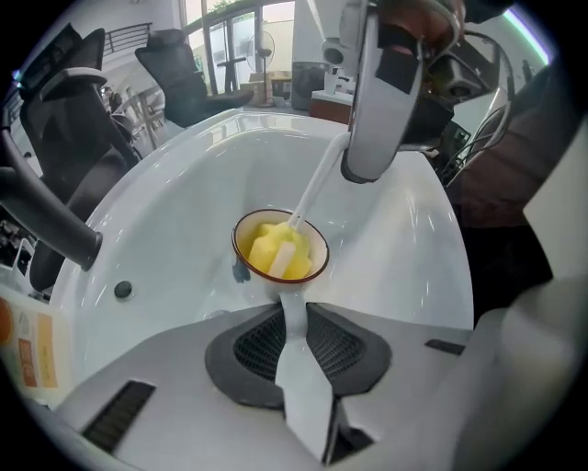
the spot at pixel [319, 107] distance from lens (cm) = 59.3
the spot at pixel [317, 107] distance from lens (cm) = 59.5
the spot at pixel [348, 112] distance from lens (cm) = 56.7
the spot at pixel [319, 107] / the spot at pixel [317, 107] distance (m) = 0.010
